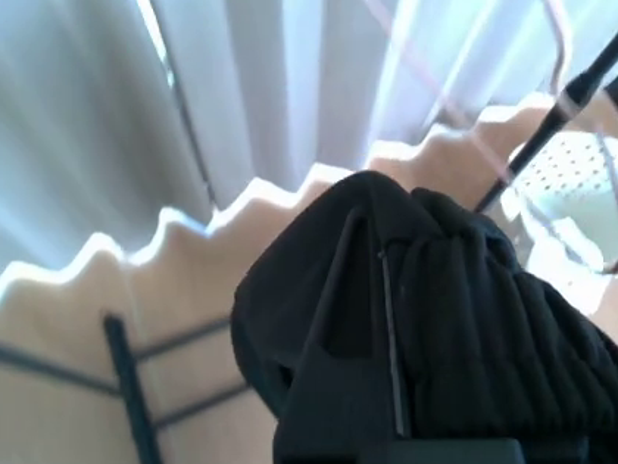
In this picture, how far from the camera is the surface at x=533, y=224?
About 1.027 m
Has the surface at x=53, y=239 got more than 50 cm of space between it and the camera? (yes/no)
Yes
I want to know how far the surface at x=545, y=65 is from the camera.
About 1.303 m
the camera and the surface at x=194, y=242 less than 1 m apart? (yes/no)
No
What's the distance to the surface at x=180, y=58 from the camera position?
About 0.768 m
